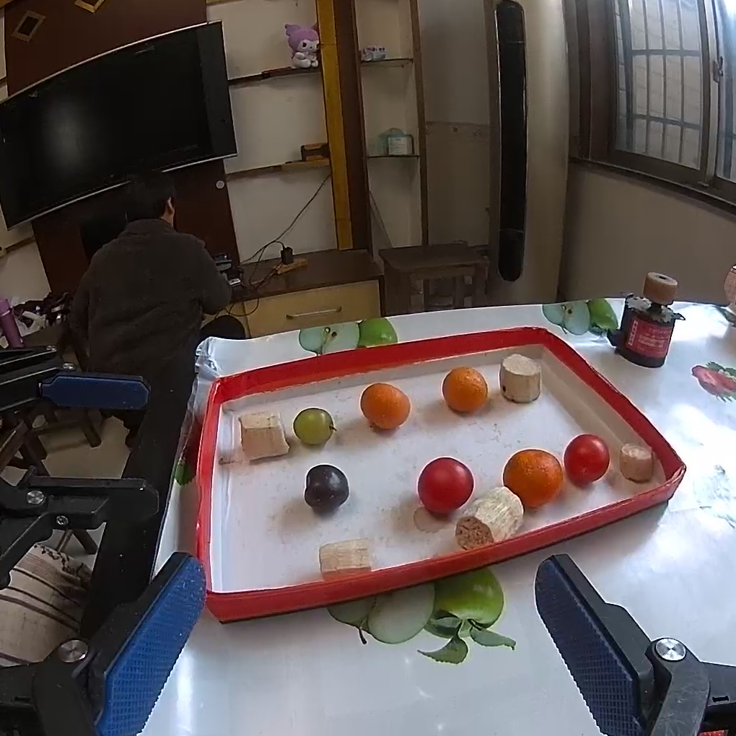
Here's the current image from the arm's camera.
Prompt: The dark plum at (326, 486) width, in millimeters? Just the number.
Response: 28

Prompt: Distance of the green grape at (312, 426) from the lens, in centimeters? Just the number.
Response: 30.5

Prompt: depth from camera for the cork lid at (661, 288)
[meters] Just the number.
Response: 0.338

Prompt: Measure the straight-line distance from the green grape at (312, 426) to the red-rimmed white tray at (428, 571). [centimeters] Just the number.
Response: 13.7

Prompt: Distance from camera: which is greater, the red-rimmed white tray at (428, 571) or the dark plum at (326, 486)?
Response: dark plum

